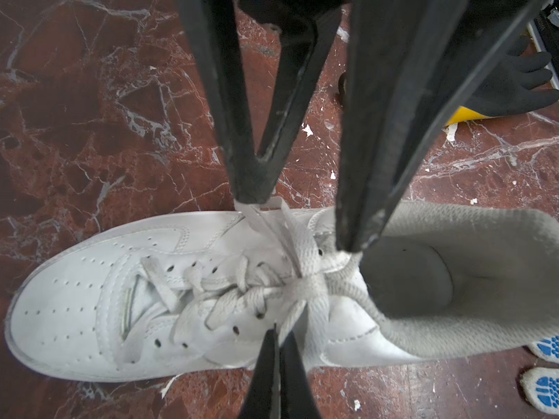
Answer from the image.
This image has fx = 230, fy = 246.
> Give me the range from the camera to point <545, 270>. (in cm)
9.6
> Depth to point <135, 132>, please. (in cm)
21.6
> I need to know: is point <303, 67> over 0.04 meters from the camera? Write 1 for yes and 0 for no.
1
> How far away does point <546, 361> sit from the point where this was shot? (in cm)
19.5
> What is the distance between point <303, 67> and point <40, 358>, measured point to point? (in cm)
18.1
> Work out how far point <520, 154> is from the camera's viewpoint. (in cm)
25.2
